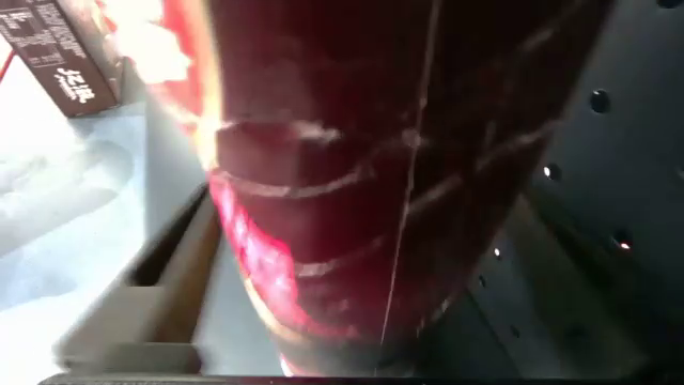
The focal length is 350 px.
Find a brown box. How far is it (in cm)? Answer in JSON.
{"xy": [53, 30], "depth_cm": 23.4}
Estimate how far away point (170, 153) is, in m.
0.257
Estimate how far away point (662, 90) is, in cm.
7.0
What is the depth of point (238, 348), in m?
0.171
